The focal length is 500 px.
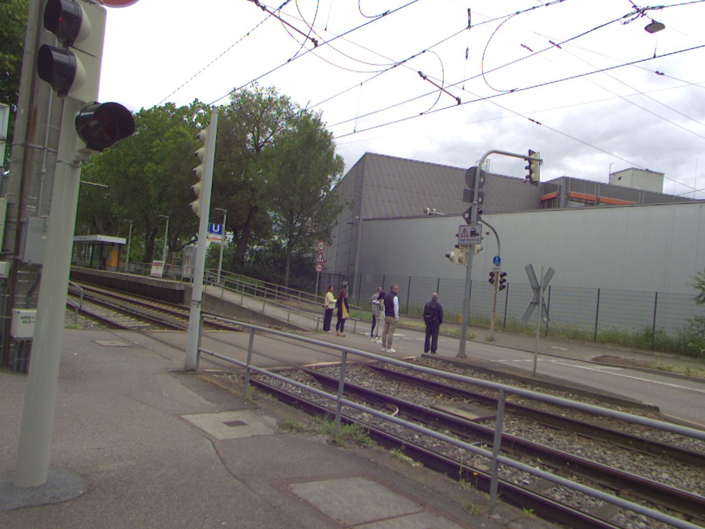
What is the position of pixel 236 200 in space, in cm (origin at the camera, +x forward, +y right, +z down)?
(3926, -882, -470)

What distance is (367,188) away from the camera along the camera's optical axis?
4228 centimetres

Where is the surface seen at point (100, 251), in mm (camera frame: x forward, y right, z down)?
(47576, -22958, -1176)

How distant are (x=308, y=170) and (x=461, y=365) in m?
25.8

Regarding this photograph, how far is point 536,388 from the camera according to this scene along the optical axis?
32.8ft

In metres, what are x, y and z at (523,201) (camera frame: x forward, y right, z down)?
(45.09, 15.70, -5.55)

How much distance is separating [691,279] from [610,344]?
512 cm

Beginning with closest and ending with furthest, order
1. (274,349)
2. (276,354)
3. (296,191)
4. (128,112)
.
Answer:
(128,112) < (276,354) < (274,349) < (296,191)

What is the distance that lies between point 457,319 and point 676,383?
16.0 m

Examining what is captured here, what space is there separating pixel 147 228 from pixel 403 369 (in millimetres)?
58594

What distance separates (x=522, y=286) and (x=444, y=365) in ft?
63.7

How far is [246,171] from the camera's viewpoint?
39.5 m

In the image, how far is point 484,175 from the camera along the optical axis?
12.9m

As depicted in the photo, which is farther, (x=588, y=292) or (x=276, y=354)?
(x=588, y=292)

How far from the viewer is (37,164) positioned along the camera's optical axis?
6042mm

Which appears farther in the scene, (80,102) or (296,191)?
(296,191)

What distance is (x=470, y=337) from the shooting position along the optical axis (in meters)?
22.7

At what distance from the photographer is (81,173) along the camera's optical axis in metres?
3.20

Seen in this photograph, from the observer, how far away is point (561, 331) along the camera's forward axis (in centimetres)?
2473

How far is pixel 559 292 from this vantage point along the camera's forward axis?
2771cm

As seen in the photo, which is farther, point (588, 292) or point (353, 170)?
point (353, 170)

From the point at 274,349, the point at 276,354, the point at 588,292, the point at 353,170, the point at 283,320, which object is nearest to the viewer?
the point at 276,354

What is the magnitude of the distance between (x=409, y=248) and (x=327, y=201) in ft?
23.6
